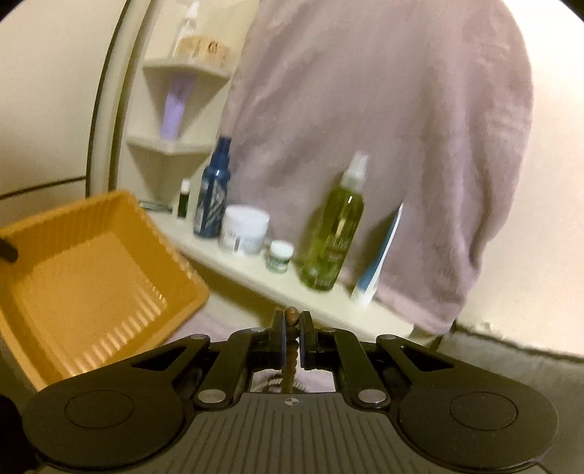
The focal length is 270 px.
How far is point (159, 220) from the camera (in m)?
0.413
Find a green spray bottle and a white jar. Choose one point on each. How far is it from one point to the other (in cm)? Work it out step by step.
Green spray bottle: at (343, 209), depth ≈ 31.4 cm
White jar: at (244, 228), depth ≈ 35.5 cm
Gap across the image ≈ 12.5 cm
Depth gap = 35.5 − 31.4 = 4.1 cm
Distance = √(gap across the image² + depth gap²) = √(12.5² + 4.1²) = 13.2 cm
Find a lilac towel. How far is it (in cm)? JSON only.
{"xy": [424, 86], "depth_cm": 26.0}
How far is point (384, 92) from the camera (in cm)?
28.5
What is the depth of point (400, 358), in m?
0.070
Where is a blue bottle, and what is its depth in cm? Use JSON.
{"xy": [211, 203], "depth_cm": 37.2}
